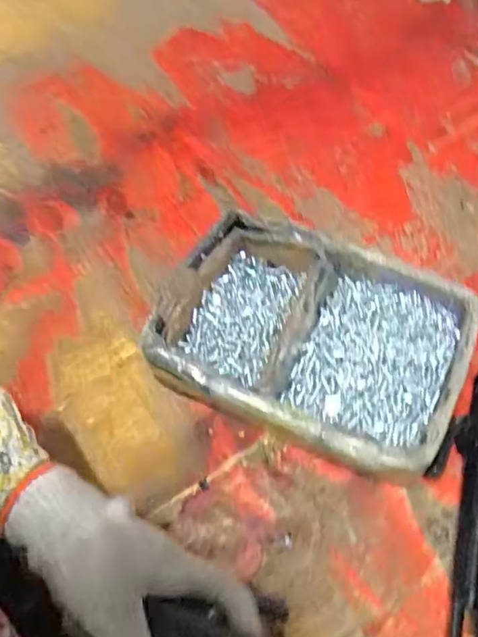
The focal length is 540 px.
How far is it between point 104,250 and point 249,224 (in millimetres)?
154

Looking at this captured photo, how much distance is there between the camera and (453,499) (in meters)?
0.419

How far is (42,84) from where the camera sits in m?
0.681

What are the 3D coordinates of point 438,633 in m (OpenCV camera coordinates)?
(0.149, 0.235, 0.372)

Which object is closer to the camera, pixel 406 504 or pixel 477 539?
pixel 477 539

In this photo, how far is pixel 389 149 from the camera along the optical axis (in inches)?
24.47

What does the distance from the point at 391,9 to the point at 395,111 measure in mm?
200

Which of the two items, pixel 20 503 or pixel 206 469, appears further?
pixel 206 469

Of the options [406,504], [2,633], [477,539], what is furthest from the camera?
[406,504]

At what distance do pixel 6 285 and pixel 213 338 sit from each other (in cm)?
21.5

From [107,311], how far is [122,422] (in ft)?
0.365

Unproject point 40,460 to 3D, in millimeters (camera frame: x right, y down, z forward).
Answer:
(-123, 92, 364)

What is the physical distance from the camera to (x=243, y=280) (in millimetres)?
519

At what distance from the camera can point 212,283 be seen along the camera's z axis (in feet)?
1.659

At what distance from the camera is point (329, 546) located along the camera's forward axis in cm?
41.3

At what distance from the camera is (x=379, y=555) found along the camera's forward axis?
40.5cm

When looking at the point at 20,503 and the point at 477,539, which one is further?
the point at 477,539

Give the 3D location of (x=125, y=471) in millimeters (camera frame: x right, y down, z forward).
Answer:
(-88, 126, 454)

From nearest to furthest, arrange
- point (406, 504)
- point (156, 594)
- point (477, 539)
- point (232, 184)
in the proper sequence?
point (156, 594)
point (477, 539)
point (406, 504)
point (232, 184)

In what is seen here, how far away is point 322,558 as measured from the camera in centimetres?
40.9

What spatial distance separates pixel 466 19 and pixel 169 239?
56.5 centimetres

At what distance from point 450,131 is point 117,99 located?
0.389m

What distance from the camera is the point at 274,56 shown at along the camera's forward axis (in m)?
0.711
